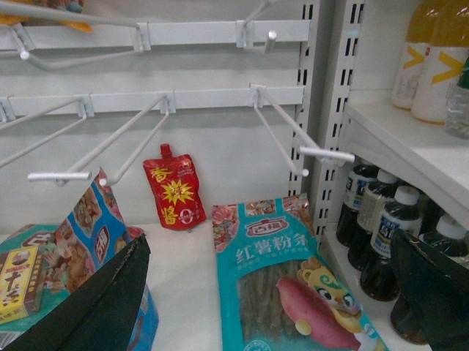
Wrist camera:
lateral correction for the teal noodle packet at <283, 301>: Right by 4.8 cm.
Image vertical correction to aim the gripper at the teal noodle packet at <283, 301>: Down.
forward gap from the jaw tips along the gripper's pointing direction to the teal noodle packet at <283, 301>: 18.5 cm.
